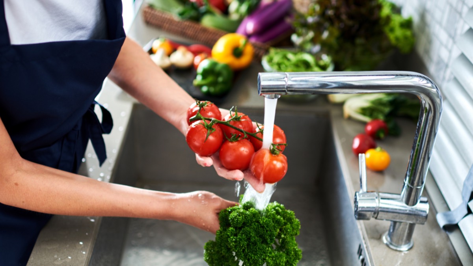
Q: Give me the range from the camera to the purple eggplant at <272, 32>.
[A] 1.81 meters
[B] 0.91 meters
[C] 3.57 meters
[D] 0.46 meters
A: [A]
Q: Report the depth value at the bunch of tomatoes at <235, 141>.
[A] 1.15 meters
[B] 2.48 meters
[C] 0.53 meters
A: [A]
Q: From the wicker basket at <193, 30>, how far is the green vegetable at <255, 237>?
[A] 0.83 meters
[B] 0.39 meters
[C] 0.19 meters
[D] 0.09 meters
A: [A]
Q: Depth estimate for the yellow bell pepper at <233, 51>, please.
[A] 1.66 meters
[B] 2.66 meters
[C] 4.27 meters
[D] 1.03 meters
A: [A]
Q: Tell me which of the wicker basket at <193, 30> and the green bell pepper at <213, 77> is more distant from the lens.
[A] the wicker basket
[B] the green bell pepper
A: [A]
Q: Estimate how far from the lens the green vegetable at <255, 237> is.
[A] 0.66 meters
[B] 0.39 meters
[C] 1.14 meters
[D] 1.96 meters
A: [C]
